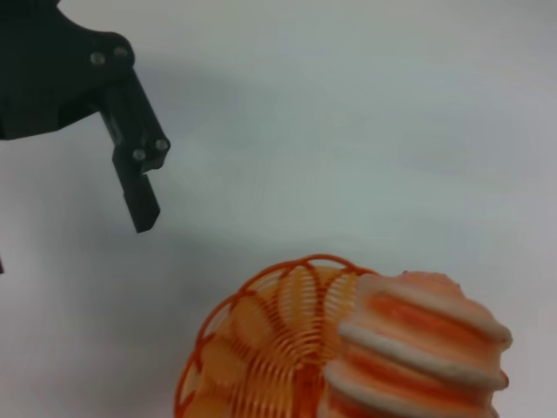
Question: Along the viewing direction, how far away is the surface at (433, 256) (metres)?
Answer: It's 0.372m away.

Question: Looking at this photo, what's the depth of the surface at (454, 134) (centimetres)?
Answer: The surface at (454, 134) sits about 43.8cm away.

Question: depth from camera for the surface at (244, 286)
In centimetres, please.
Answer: It's about 32.6cm away.

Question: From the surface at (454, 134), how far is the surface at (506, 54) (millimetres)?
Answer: It comes to 130mm.

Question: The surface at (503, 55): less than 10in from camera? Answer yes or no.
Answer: No

